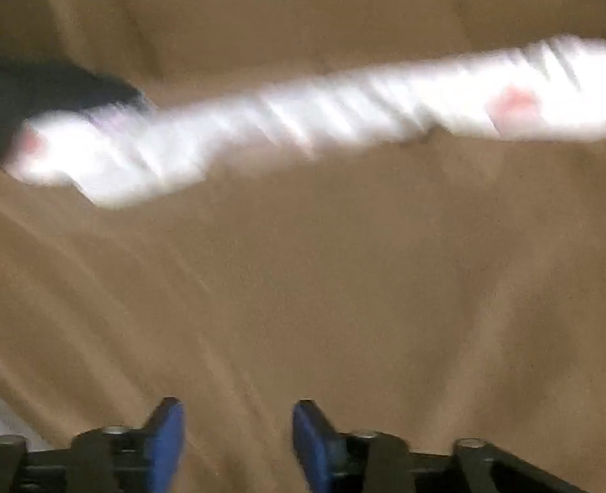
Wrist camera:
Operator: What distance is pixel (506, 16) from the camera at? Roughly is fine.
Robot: 542mm
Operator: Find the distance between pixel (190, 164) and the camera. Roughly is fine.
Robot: 494mm
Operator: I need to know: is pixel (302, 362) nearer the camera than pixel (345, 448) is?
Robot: no
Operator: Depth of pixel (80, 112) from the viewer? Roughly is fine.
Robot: 629mm
